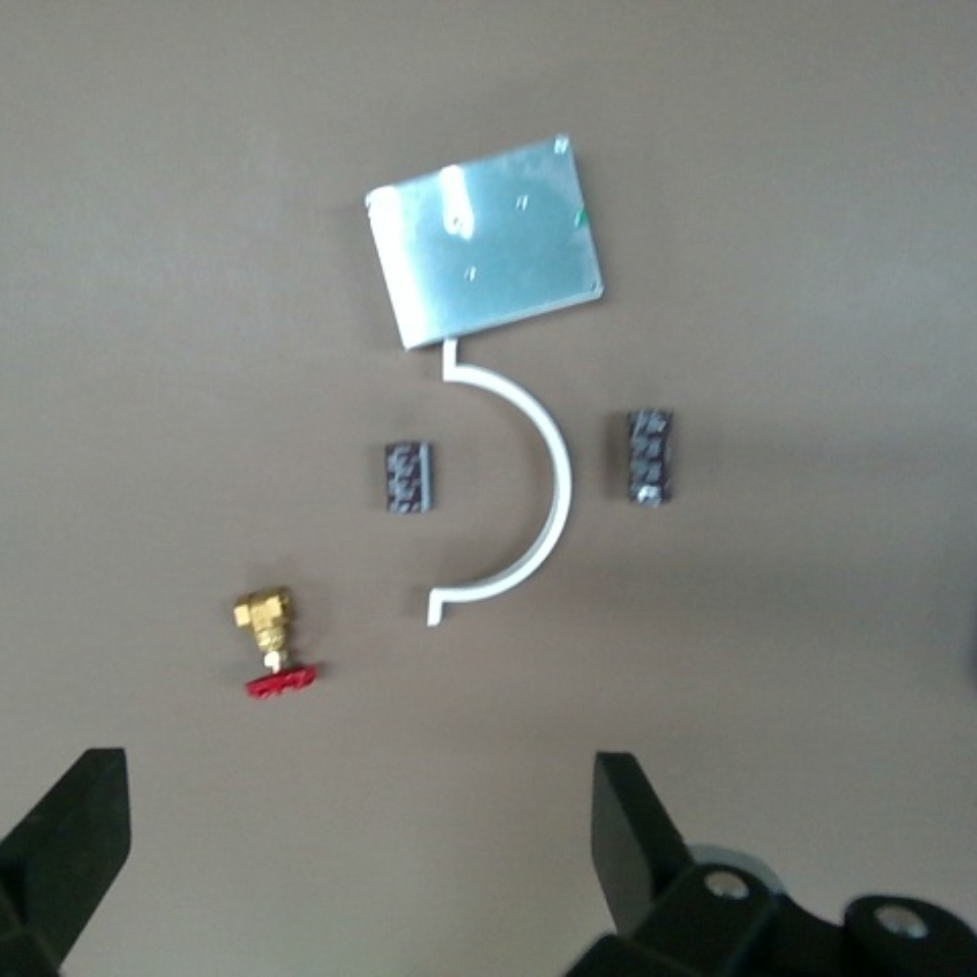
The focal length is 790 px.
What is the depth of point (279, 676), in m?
0.57
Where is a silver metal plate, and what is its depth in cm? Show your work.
Position in the image: (487, 239)
Edges: (383, 270), (587, 215)
Size in pixels = √((587 − 383)² + (270 − 215)²) = 211 px
Physical size ≈ 13.1 cm
Depth = focal length × physical size ÷ size in pixels = 790 × 13.1 ÷ 211 = 49.0 cm
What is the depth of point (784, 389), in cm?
53.7
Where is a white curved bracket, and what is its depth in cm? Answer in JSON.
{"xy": [469, 375], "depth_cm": 52.5}
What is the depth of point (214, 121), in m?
0.53
